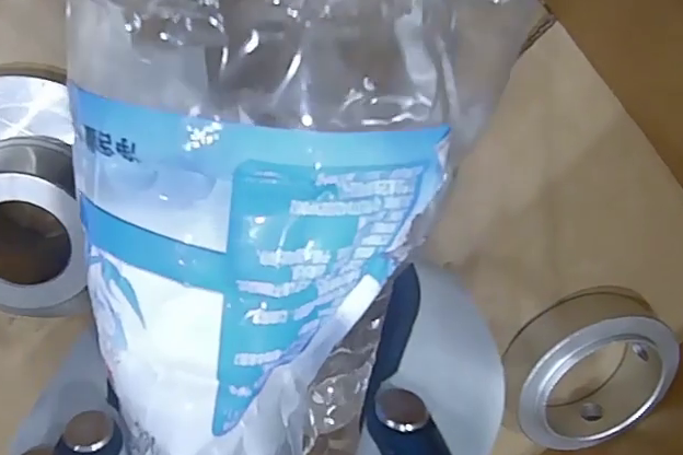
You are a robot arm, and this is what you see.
Query: Would you mind estimating how wide the silver metal flange near (x=611, y=325) is?
1: 5 centimetres
2: 15 centimetres
3: 9 centimetres
Result: 1
Query: Please report the distance between the lens and the silver metal flange near (x=611, y=325).
1: 10 centimetres
2: 7 centimetres
3: 15 centimetres
Result: 3
